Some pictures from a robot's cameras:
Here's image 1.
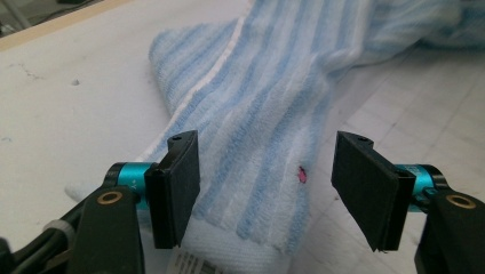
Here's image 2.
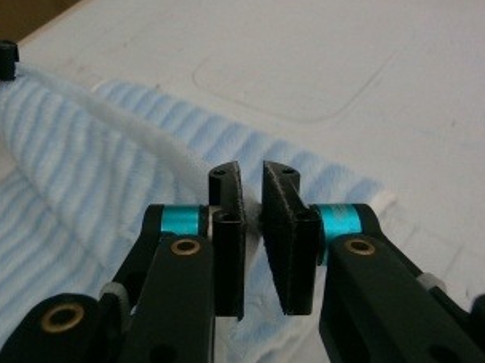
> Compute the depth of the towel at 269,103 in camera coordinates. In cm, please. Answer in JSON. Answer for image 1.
{"answer_cm": 12}
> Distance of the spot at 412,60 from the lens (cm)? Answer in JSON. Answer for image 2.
{"answer_cm": 25}
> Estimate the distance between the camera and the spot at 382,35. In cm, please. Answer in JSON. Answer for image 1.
{"answer_cm": 19}
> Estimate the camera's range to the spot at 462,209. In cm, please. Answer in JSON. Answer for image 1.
{"answer_cm": 6}
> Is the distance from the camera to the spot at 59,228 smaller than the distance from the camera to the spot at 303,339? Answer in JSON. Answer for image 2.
{"answer": false}
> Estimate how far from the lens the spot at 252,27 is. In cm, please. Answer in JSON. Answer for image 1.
{"answer_cm": 20}
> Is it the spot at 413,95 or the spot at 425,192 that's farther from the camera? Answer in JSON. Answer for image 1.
{"answer": "spot at 413,95"}
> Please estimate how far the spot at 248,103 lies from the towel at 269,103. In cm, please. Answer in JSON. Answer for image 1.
{"answer_cm": 1}
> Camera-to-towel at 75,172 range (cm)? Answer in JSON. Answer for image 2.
{"answer_cm": 22}
